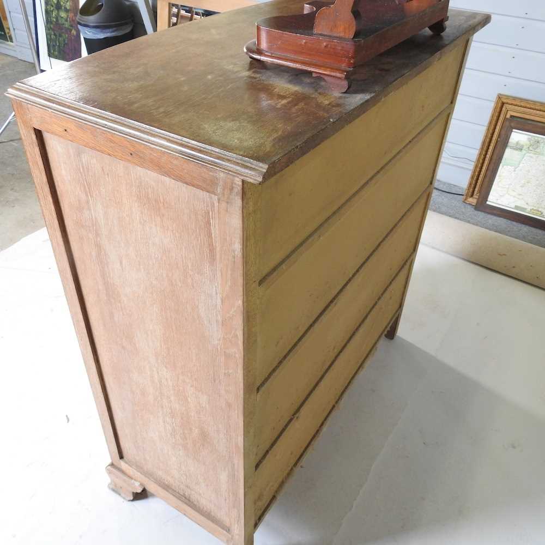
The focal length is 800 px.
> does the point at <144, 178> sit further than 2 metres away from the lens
No
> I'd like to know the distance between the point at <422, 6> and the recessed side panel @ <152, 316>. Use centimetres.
About 87.3 centimetres apart.
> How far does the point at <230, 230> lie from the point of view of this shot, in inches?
Close to 52.5 inches.
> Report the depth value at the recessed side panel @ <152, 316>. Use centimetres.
Looks like 158.5 centimetres.
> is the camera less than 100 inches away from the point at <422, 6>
Yes
